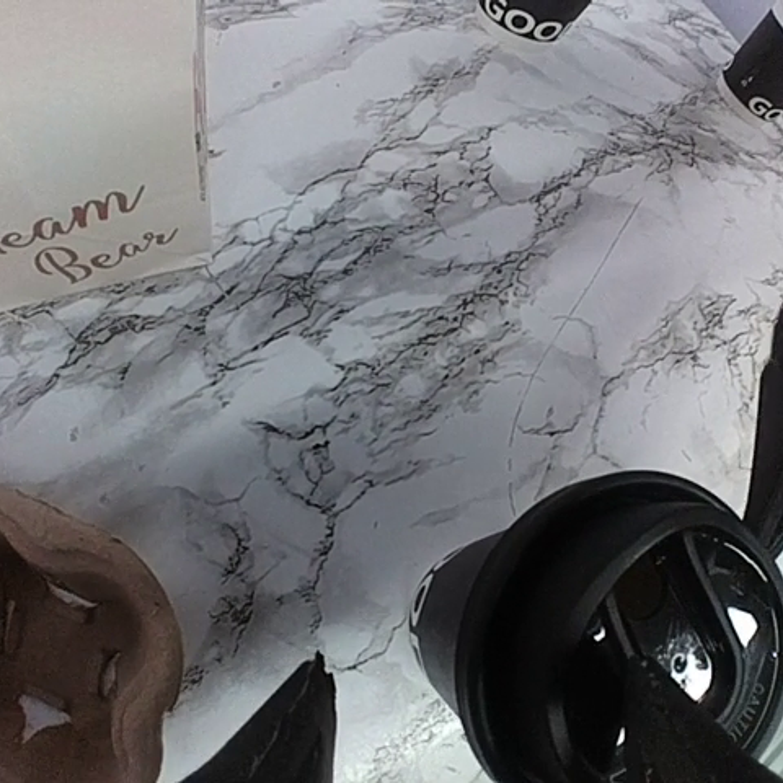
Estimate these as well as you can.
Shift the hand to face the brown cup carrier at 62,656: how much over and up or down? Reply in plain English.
It needs 5.9 inches left and 2.3 inches down.
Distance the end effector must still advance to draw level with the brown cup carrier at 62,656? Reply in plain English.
I'd say 1.3 inches.
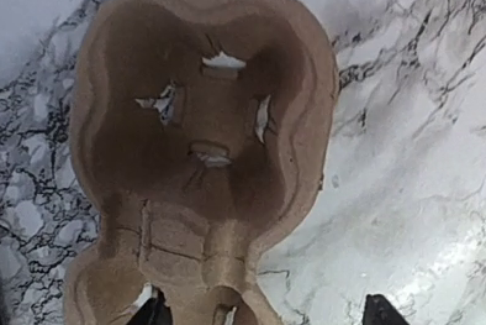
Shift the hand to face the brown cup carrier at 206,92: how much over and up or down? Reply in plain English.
It needs 1.1 inches left and 0.4 inches up.
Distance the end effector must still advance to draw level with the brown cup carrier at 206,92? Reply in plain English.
I'd say 4.6 inches.
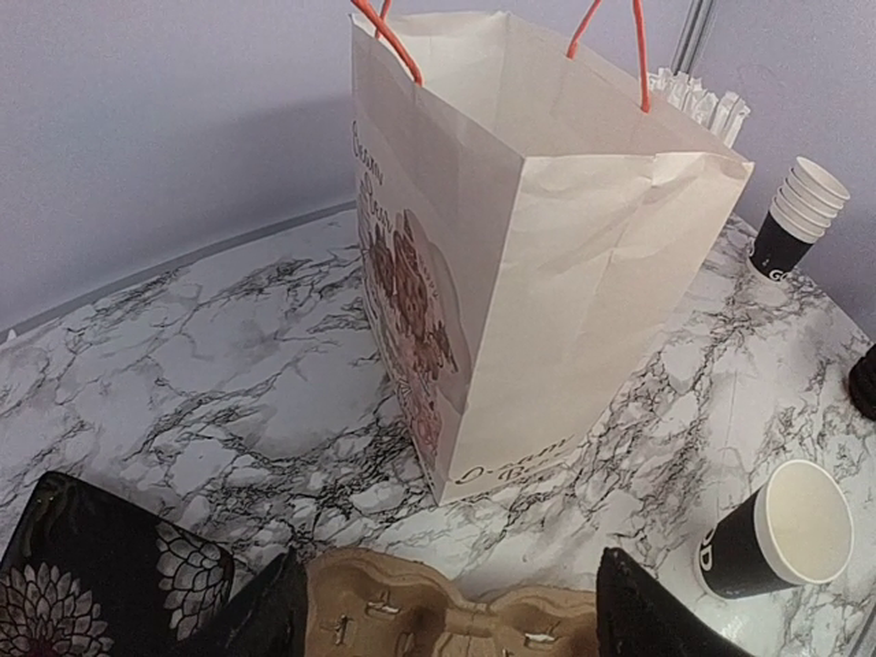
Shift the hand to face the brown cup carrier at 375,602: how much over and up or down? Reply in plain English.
It needs 1.9 inches left and 7.1 inches down.
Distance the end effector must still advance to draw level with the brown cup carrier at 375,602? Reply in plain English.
I'd say 4.2 inches.
